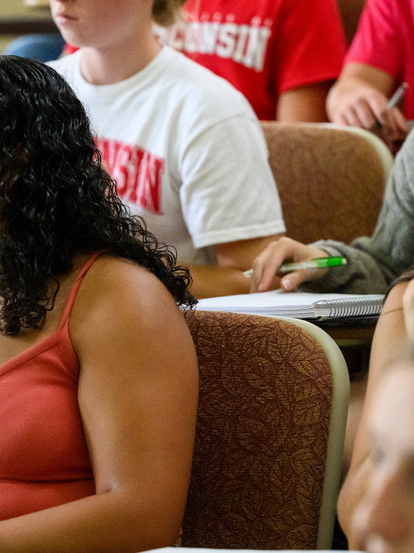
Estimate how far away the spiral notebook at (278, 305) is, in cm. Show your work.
Edge pixels: (198, 301), (382, 308)
Real span ≈ 29.7 cm
Span in the image = √((382 - 198)² + (308 - 301)²) = 184 px
Focal length ≈ 4050 px
Depth = focal length × real span / span in the image = 4050 × 29.7 / 184 = 653.7 cm
